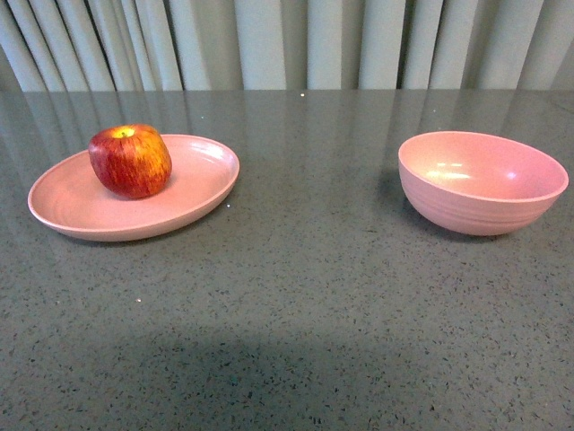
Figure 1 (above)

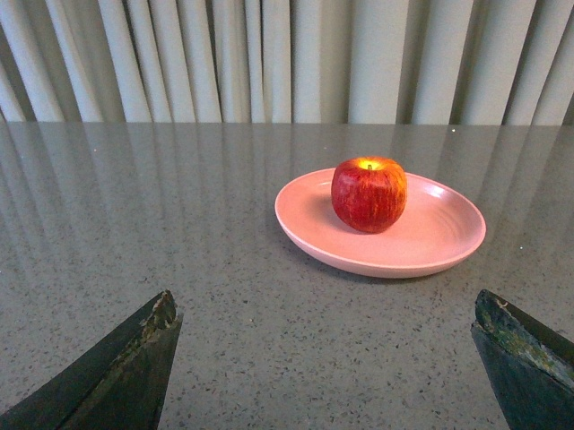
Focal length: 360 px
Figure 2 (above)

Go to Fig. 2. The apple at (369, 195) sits 0.310 metres from the camera.
